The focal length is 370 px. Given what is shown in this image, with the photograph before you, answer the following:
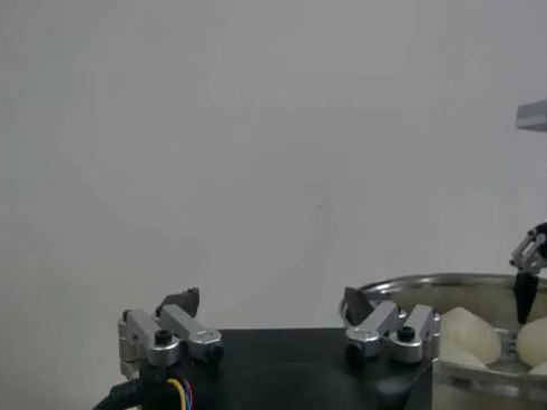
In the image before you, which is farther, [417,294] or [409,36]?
[409,36]

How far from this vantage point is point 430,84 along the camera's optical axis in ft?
2.166

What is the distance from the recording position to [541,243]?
1.492 feet

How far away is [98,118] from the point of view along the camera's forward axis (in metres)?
0.592

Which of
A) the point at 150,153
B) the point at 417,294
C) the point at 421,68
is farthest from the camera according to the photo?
the point at 421,68

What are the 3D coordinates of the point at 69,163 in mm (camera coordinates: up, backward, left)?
(70, -591, 340)

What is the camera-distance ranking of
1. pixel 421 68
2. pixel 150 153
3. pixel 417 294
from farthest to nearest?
1. pixel 421 68
2. pixel 150 153
3. pixel 417 294

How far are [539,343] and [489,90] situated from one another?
1.485 ft

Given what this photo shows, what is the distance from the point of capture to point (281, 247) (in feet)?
2.123

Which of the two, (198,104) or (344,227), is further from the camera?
(344,227)

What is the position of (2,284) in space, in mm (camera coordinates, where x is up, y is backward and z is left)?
(-135, -587, 459)

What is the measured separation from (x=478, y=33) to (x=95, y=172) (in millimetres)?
701

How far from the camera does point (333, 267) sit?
0.662 metres

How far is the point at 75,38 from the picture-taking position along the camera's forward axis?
57.8 cm

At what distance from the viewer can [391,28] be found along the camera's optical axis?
64.3 centimetres

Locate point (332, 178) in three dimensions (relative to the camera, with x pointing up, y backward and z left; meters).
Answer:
(0.045, -0.651, -0.101)

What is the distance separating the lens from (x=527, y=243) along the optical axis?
46.7cm

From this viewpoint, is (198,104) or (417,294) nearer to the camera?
(417,294)

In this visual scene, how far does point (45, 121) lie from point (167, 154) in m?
0.206

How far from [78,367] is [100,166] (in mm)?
351

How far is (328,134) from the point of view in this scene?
64.4cm

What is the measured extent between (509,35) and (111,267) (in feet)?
2.629

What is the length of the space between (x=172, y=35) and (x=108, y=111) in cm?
16.4
